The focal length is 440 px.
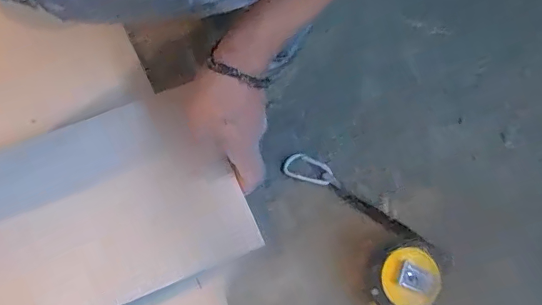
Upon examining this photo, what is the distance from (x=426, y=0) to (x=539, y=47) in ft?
0.468

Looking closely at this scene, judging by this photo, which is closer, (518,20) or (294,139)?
(294,139)

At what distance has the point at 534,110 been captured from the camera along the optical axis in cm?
50.0

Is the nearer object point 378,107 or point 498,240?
point 498,240

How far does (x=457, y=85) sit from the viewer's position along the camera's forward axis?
51.8 centimetres

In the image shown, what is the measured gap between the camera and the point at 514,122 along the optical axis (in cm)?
49.5

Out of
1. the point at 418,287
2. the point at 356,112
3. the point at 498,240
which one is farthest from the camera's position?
the point at 356,112

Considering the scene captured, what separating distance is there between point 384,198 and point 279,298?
153 millimetres

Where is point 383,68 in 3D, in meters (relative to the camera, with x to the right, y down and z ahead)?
(0.133, -0.099, 0.529)

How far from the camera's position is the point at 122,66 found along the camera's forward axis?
526 mm

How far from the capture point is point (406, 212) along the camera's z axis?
45.8 centimetres

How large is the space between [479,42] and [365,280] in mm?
319

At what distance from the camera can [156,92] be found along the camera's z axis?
20.08 inches

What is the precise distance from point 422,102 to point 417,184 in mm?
102

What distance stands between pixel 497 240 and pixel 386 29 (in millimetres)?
272

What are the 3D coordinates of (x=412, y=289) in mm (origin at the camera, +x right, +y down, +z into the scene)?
(126, 122, 389)

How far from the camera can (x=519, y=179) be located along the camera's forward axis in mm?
469

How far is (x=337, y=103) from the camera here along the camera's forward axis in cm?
51.7

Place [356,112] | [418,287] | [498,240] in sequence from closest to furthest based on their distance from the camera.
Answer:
[418,287]
[498,240]
[356,112]

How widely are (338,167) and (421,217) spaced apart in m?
0.101

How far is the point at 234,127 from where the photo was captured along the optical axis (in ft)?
1.360

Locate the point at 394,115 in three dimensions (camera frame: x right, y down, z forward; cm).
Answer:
(14.1, -4.1, 50.8)

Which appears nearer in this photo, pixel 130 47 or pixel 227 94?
pixel 227 94
